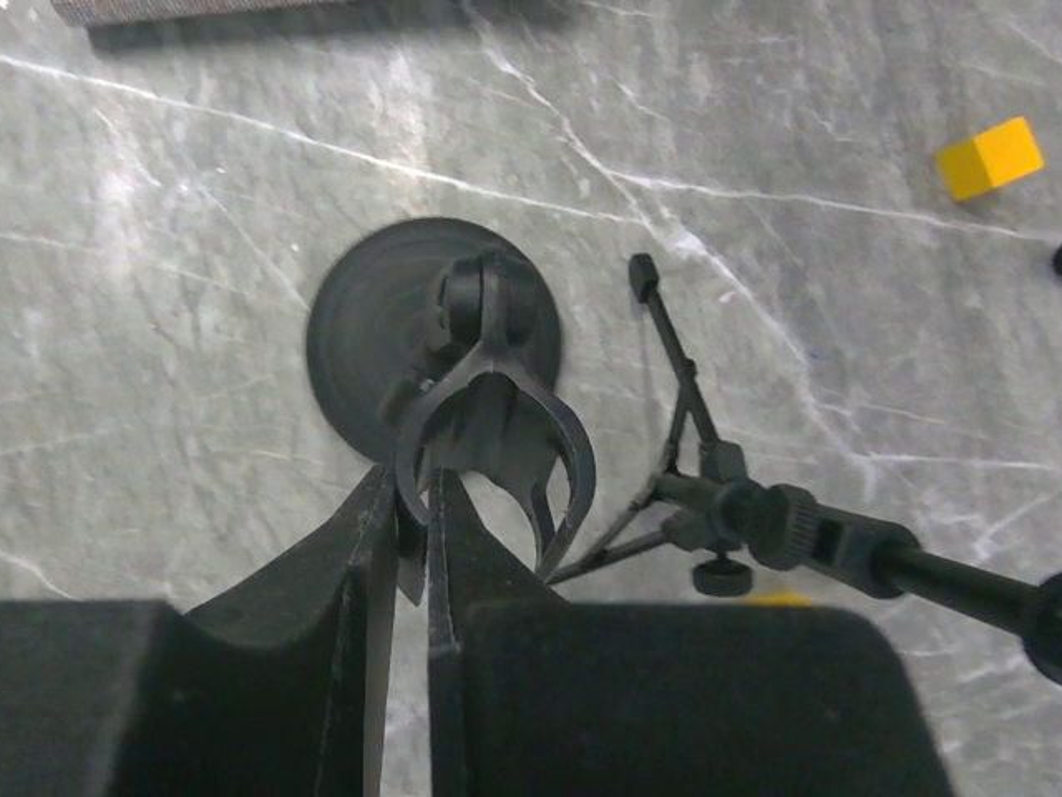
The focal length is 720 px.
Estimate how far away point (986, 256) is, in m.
0.346
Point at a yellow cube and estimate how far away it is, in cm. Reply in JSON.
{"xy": [986, 161], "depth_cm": 32.1}
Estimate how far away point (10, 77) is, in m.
0.320
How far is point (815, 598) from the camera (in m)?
0.340
